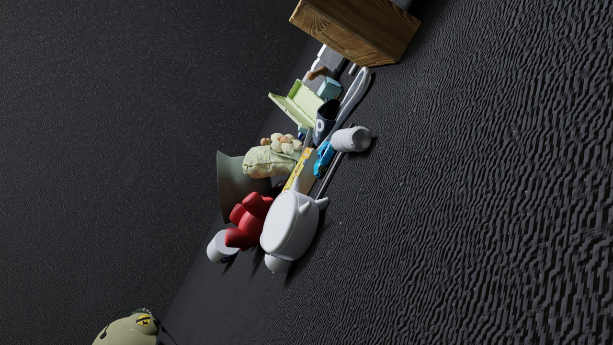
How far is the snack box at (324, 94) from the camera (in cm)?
129.2
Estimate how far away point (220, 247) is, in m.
1.461
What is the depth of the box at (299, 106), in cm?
122.9
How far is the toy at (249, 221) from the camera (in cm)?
117.3
